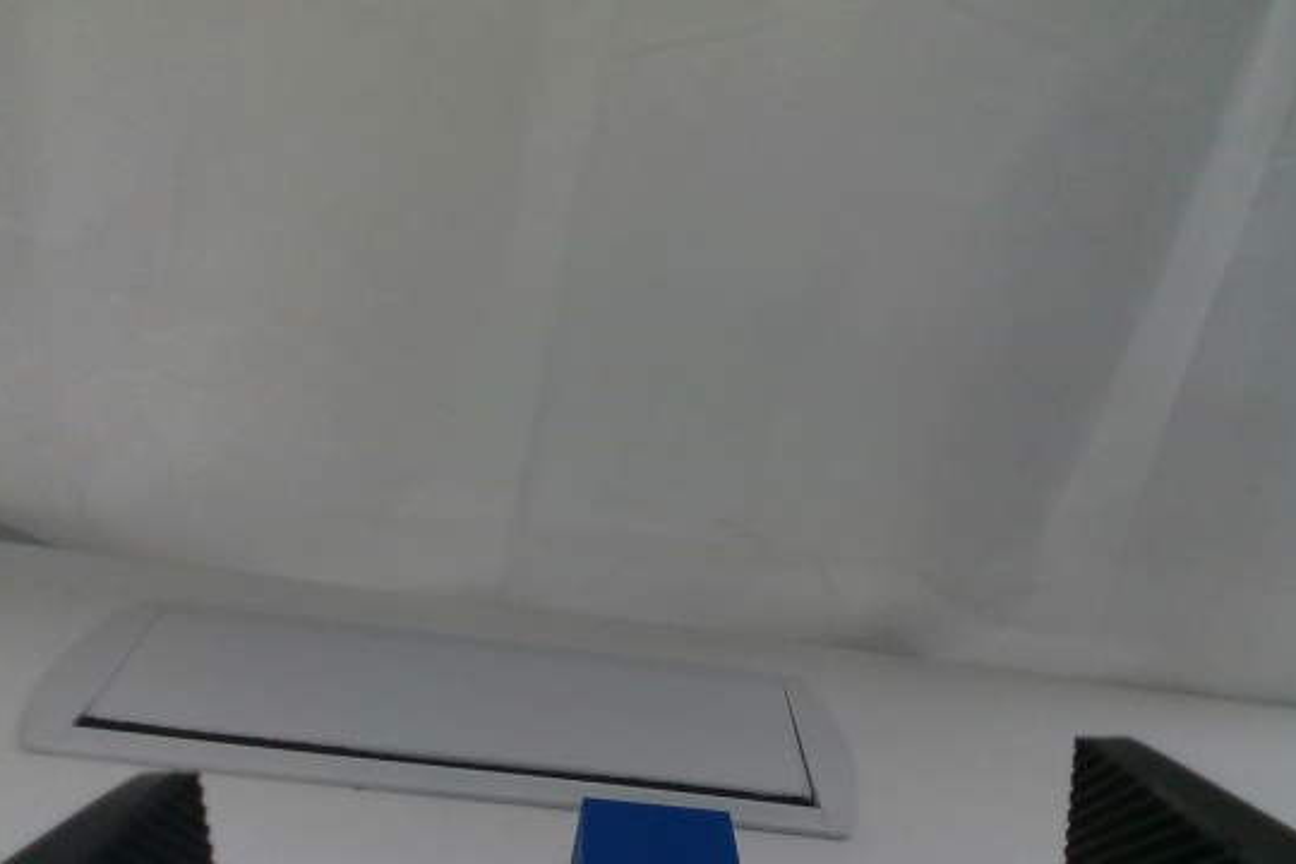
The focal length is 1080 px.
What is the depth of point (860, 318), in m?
0.535
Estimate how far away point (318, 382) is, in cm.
52.9
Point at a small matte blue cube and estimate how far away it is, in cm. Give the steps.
Pixel: (632, 826)
Edge pixels: (577, 831), (733, 831)
Size in the image = 733 - 577 = 156 px
Actual size ~ 5.1 cm
Distance = focal length * actual size / size in the image = 1080 * 5.1 / 156 = 35.3 cm
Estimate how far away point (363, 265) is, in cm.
50.7
